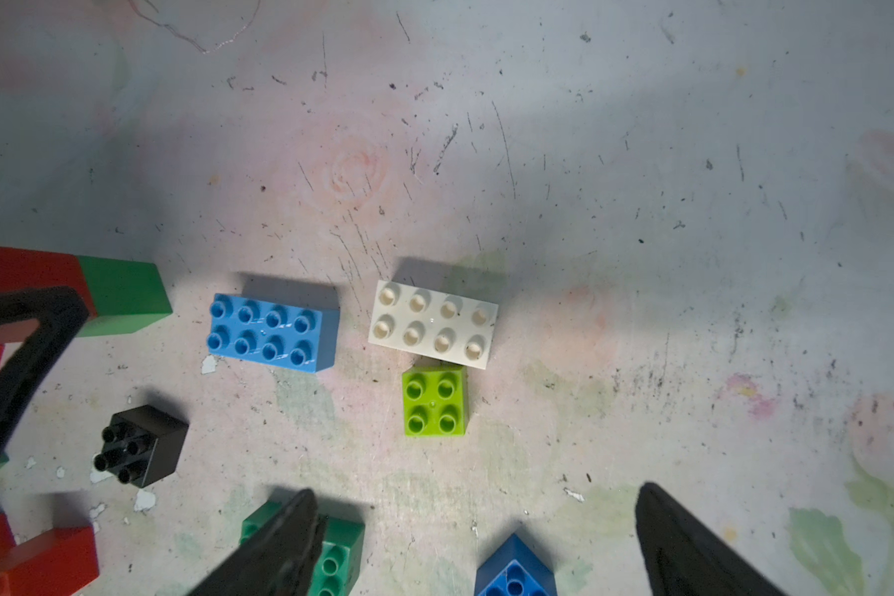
the lime square brick at [433, 386] left or right of hand: left
fingers to the lime square brick at [433, 386] forward along the approach axis: 7.8 centimetres
